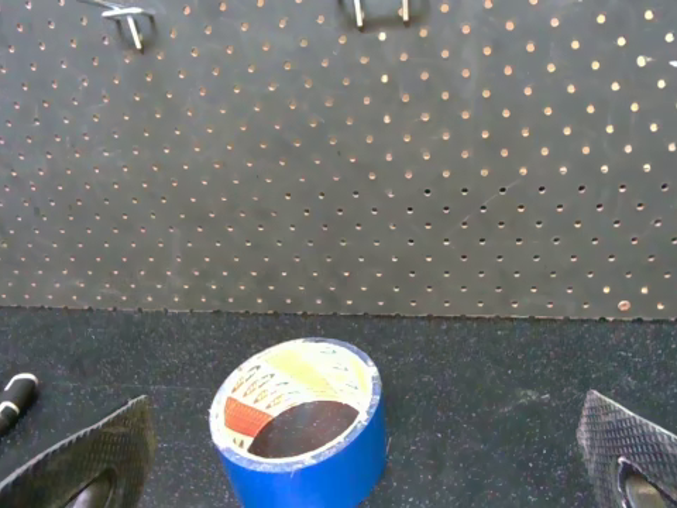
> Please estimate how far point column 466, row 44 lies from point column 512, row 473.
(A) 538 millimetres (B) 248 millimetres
(B) 248 millimetres
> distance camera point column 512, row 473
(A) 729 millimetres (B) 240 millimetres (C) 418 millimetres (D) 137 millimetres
(B) 240 millimetres
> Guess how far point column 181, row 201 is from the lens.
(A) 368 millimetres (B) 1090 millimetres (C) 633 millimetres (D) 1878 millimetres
(A) 368 millimetres
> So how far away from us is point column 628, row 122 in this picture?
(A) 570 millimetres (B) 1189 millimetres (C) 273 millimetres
(C) 273 millimetres
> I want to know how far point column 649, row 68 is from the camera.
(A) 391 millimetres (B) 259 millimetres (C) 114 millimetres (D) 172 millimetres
(B) 259 millimetres
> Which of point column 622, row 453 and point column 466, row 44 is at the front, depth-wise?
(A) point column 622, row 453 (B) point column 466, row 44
(A) point column 622, row 453
